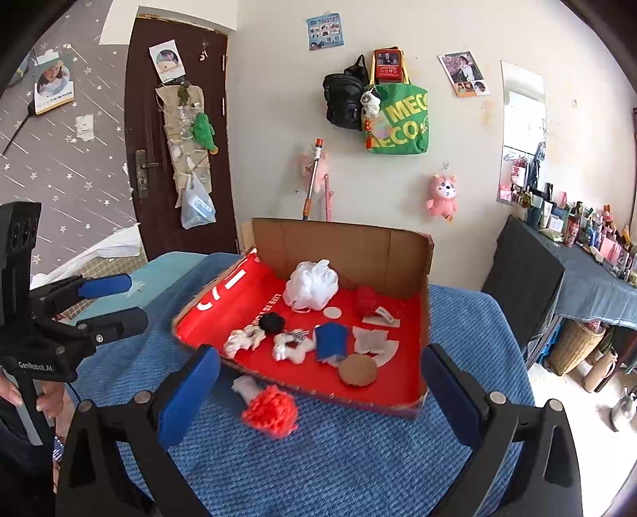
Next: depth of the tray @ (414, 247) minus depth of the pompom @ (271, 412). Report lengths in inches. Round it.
8 inches

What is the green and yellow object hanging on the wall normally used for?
It is a bag, normally used for carrying items such as shopping.

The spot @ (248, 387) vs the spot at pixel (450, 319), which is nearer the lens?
the spot @ (248, 387)

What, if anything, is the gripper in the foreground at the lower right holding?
Nothing.

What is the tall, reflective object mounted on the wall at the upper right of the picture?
It is a wall mirror.

